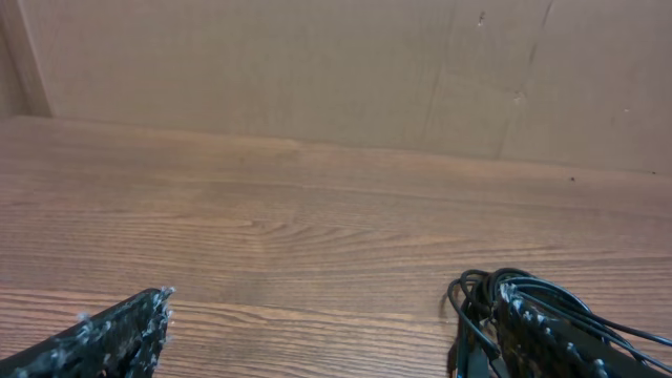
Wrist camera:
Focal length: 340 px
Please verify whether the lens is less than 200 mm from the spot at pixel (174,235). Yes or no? no
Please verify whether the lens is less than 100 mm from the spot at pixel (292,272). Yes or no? no
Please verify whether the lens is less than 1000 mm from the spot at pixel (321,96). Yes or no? yes
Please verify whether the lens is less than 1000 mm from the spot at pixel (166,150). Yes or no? yes
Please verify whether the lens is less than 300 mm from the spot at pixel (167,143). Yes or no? no
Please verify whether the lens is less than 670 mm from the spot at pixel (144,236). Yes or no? yes
